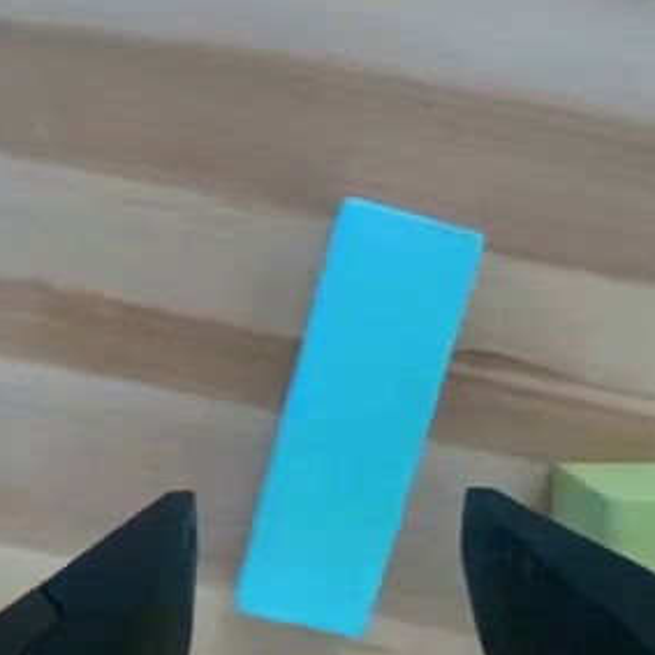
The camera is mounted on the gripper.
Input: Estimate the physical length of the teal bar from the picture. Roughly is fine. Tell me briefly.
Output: Maybe 0.09 metres.
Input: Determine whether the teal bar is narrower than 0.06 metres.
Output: yes
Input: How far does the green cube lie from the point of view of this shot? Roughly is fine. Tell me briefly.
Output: Estimated at 0.15 metres.
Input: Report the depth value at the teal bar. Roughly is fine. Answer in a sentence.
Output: That's 0.16 metres.
